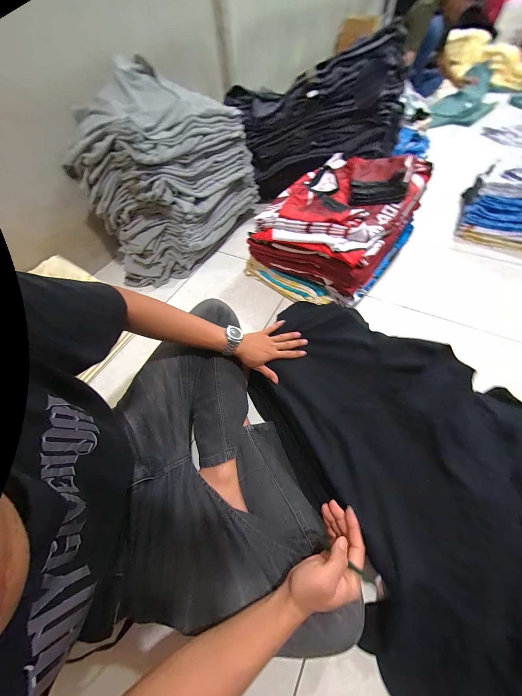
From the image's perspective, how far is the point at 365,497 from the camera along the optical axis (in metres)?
0.478

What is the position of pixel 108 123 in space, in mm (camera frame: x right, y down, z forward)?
(-388, -572, 592)

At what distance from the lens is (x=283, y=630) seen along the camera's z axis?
28.6 centimetres

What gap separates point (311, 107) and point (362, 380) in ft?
3.073

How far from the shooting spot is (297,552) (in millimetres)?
382

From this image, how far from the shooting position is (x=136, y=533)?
382 millimetres

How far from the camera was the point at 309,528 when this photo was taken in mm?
408

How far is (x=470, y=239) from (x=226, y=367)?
3.595 ft

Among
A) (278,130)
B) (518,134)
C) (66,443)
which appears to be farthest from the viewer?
(518,134)

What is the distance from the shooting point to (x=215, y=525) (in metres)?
0.405

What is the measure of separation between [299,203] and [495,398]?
0.767 metres

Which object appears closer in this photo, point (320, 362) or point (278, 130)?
point (320, 362)

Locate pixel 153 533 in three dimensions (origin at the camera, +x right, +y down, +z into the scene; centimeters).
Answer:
(-18.0, 30.9, 38.7)

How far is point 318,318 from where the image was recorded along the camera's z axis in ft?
1.967

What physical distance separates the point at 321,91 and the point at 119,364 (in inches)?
43.09

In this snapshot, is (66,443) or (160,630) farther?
(160,630)

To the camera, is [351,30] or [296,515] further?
[351,30]

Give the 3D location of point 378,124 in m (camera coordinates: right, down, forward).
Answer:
(0.429, -0.820, 0.850)

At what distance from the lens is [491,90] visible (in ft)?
4.985

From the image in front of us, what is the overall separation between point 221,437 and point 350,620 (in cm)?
34.5

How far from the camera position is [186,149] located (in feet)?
2.373

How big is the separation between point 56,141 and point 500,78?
100.37 inches

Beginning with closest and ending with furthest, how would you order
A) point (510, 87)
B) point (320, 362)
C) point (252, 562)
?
1. point (252, 562)
2. point (320, 362)
3. point (510, 87)
